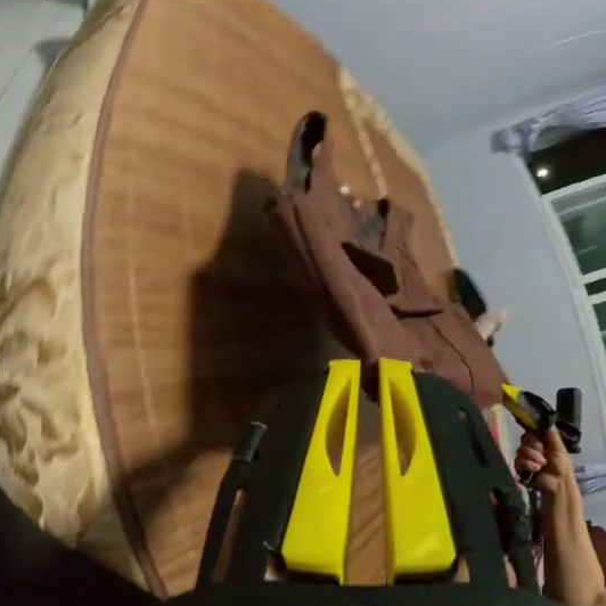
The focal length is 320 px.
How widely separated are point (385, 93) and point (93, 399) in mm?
2399

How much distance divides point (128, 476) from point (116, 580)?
0.289 feet

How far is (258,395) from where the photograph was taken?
0.364m

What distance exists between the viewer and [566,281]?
1.818m

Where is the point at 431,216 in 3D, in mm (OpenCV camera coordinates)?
(601, -439, 1469)

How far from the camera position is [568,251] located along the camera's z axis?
1840 mm

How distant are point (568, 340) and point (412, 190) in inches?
63.64

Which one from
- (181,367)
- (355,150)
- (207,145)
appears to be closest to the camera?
(181,367)

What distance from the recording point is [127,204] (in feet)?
1.071

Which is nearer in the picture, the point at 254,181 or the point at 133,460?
the point at 133,460

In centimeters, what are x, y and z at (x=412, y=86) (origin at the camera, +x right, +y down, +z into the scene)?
(66.1, -152.8, 189.1)

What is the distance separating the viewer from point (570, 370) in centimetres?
171.2

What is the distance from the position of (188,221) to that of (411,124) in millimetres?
2484

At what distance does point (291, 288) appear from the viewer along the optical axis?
1.588 feet

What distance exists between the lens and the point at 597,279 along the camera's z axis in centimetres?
171.2

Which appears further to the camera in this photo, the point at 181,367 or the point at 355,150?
the point at 355,150

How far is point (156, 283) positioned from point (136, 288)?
2.5cm

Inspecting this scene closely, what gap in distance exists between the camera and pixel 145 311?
11.91 inches

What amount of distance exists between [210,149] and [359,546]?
629 millimetres

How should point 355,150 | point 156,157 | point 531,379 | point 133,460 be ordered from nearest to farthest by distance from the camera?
point 133,460
point 156,157
point 355,150
point 531,379

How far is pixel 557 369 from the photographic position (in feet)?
5.809

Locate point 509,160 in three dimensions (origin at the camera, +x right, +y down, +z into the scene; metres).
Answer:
(1.589, -1.256, 2.161)

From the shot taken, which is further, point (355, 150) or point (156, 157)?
point (355, 150)
